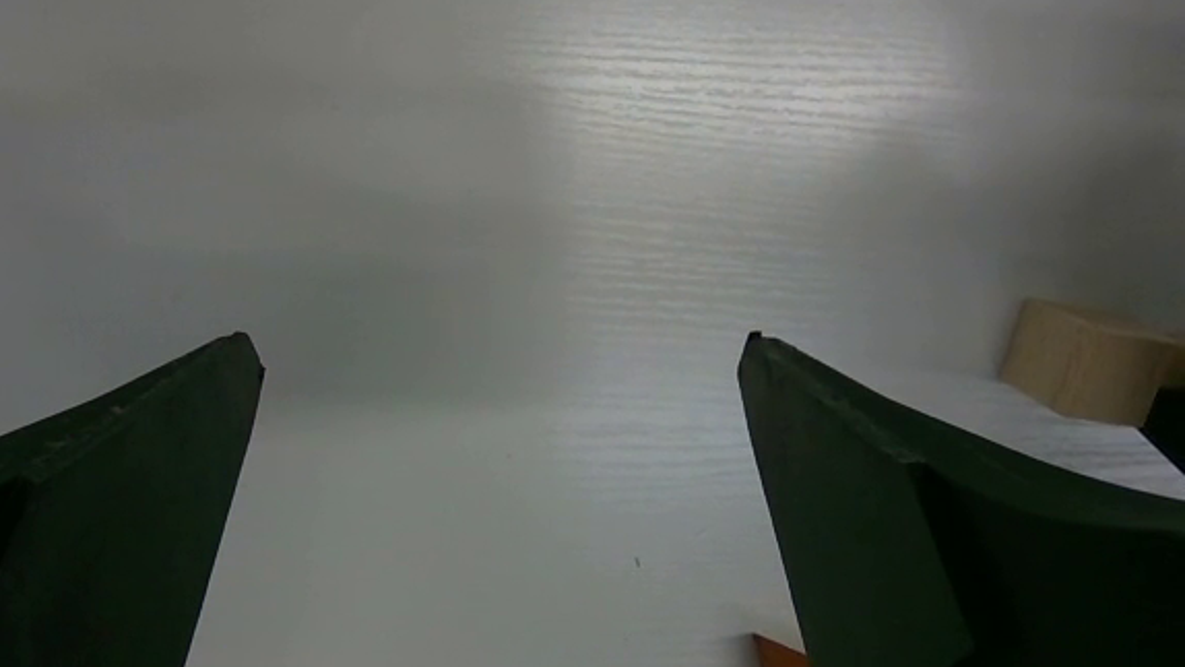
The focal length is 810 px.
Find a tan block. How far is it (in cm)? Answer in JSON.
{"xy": [1093, 362], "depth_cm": 23.9}
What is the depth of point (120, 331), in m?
0.23
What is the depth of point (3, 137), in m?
0.22
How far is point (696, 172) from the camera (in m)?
0.24
